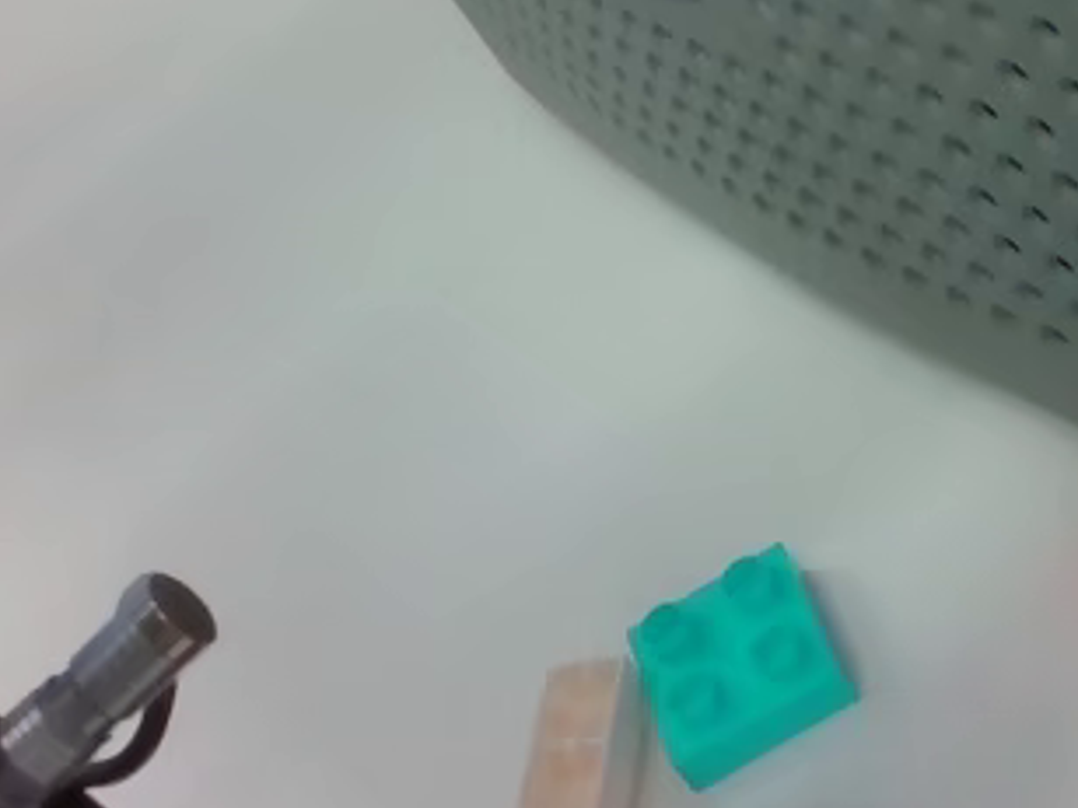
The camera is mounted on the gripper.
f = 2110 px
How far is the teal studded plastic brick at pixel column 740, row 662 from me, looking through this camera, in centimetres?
34.9 centimetres
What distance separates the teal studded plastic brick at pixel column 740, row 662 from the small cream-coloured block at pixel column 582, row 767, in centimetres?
3.2 centimetres
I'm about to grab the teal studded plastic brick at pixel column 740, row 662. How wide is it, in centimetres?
3.2 centimetres
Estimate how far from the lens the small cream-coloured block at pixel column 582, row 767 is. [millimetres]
351 millimetres
